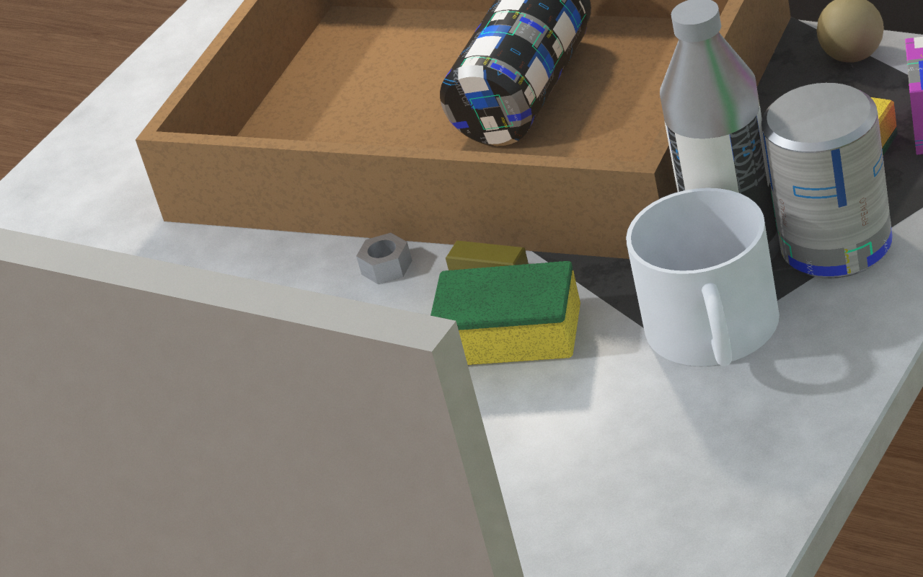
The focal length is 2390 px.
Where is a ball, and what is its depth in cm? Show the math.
Position in the image: (850, 29)
Opposite edges: (817, 31), (882, 31)
Size in pixels = 882 - 817 = 65 px
Actual size ≈ 4.7 cm
Depth = focal length × actual size / size in pixels = 2390 × 4.7 / 65 = 172.8 cm
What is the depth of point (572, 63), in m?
1.83
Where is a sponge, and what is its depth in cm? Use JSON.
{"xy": [511, 311], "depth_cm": 155.4}
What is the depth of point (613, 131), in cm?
175.0
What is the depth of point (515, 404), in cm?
153.8
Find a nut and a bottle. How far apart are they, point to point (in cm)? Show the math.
Nut: pixel (383, 258), depth ≈ 166.2 cm
Bottle: pixel (714, 114), depth ≈ 151.6 cm
Gap in the image plane ≈ 23.2 cm
Depth gap = 166.2 - 151.6 = 14.6 cm
Distance = √(gap in the image plane² + depth gap²) = √(23.2² + 14.6²) = 27.4 cm
